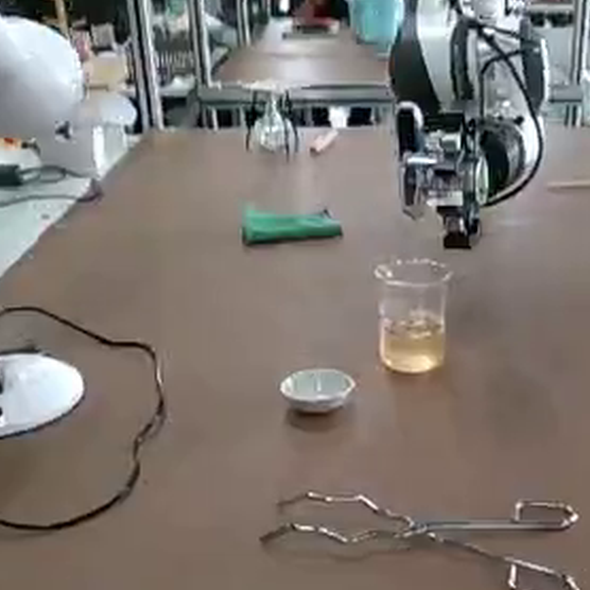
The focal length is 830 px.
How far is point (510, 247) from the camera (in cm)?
119.7
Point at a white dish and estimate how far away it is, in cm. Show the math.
Position in the image: (315, 393)
Opposite edges: (281, 391), (353, 391)
Apparent size = 353 - 281 = 72 px
Physical size ~ 6.7 cm
Depth = focal length * physical size / apparent size = 830 * 6.7 / 72 = 77.2 cm
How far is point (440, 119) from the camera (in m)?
0.960
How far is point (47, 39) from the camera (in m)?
0.734
